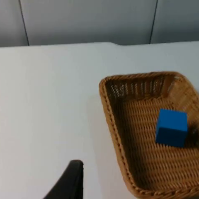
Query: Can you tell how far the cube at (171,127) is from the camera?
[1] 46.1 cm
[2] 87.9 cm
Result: [1] 46.1 cm
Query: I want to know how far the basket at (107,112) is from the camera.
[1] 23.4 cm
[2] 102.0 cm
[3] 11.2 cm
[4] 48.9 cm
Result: [4] 48.9 cm
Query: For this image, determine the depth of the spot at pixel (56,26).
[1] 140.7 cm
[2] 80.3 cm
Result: [2] 80.3 cm
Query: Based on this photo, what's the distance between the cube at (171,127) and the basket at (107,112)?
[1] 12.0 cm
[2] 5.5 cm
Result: [1] 12.0 cm
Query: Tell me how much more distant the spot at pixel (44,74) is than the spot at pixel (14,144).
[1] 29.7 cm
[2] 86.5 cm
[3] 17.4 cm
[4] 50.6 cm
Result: [3] 17.4 cm
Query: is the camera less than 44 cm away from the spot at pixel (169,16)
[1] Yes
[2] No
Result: [2] No
